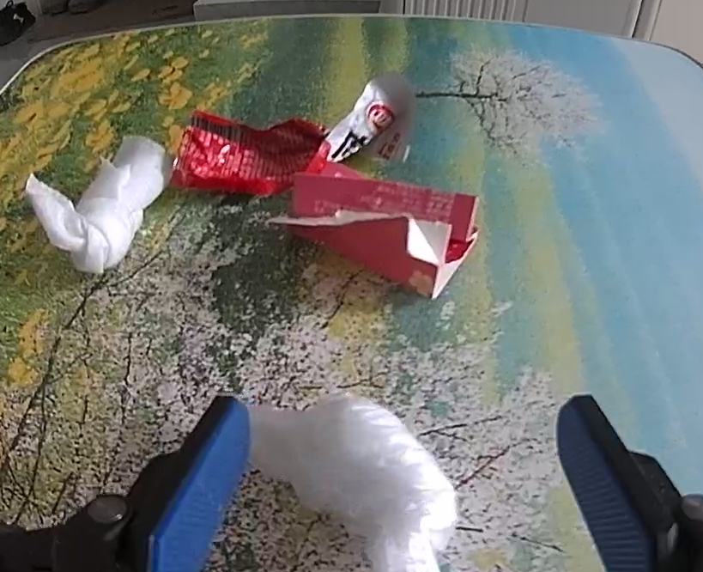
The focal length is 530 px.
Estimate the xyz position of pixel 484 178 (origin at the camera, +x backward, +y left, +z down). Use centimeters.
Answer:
(-24.7, -6.4, -5.2)

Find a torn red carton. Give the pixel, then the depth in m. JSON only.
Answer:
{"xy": [390, 219], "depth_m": 0.178}

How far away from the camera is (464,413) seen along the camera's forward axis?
169 millimetres

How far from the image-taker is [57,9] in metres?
1.802

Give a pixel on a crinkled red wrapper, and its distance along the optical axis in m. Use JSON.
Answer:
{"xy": [245, 156], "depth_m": 0.243}

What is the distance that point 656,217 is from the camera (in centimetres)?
22.7

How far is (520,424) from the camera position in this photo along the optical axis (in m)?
0.165

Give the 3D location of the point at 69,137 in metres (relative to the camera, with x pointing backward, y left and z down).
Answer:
(-0.287, 0.178, -0.089)

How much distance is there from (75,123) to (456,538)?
12.52 inches

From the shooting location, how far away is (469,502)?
14.9 centimetres

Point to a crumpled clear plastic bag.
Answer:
(365, 508)

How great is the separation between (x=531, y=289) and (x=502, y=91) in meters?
0.159

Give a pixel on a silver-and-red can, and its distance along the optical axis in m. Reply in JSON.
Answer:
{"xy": [374, 121], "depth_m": 0.240}

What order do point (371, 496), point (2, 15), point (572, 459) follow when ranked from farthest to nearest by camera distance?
point (2, 15), point (371, 496), point (572, 459)

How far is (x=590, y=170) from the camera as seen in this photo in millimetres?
251

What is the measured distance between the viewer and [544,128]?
0.904 feet

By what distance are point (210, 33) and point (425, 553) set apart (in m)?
0.389

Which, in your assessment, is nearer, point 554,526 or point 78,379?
point 554,526

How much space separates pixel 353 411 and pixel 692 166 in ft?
0.824

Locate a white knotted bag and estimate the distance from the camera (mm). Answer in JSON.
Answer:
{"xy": [102, 203], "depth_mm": 204}

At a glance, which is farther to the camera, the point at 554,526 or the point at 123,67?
the point at 123,67

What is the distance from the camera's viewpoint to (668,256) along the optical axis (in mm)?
210
